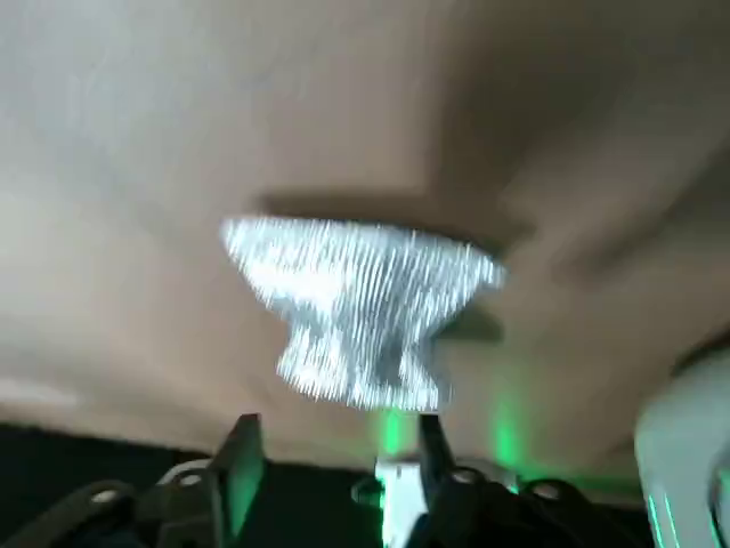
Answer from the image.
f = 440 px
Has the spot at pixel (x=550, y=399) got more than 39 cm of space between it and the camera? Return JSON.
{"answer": false}
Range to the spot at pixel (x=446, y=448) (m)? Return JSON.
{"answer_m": 0.120}
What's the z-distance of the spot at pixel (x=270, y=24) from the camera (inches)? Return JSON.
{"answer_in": 3.7}
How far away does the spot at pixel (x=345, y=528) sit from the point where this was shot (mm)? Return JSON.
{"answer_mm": 683}
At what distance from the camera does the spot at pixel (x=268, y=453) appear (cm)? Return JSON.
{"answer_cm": 67.2}
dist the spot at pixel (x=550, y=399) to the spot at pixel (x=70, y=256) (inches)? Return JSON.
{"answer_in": 10.9}
